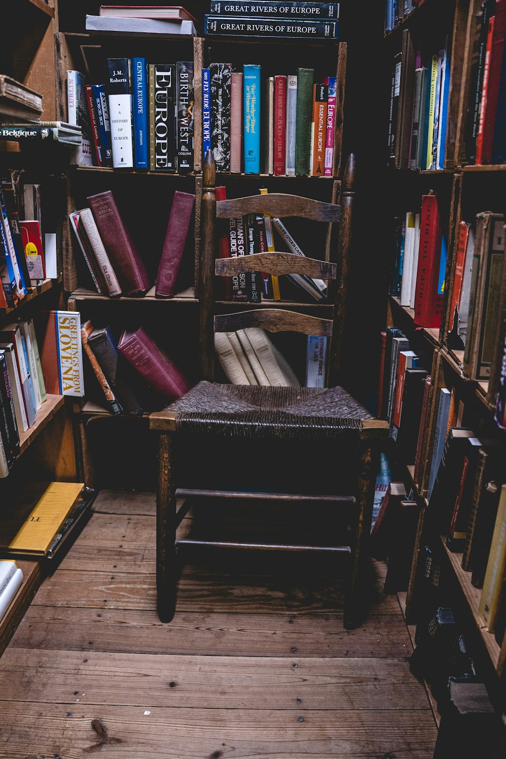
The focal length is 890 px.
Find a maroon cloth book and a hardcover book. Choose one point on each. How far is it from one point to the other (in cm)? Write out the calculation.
Maroon cloth book: at (174, 243), depth ~ 196.0 cm
Hardcover book: at (121, 111), depth ~ 189.7 cm
Gap in the image plane ~ 29.2 cm
Depth gap = 196.0 - 189.7 = 6.3 cm
Distance = sqrt(gap in the image plane**2 + depth gap**2) = sqrt(29.2**2 + 6.3**2) = 29.9 cm
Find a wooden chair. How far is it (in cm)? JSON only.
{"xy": [267, 402], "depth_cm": 182.6}
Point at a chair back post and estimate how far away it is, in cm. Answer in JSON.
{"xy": [341, 269], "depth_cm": 187.7}
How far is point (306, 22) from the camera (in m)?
1.846
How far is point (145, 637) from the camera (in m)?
1.703
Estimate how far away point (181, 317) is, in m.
2.213
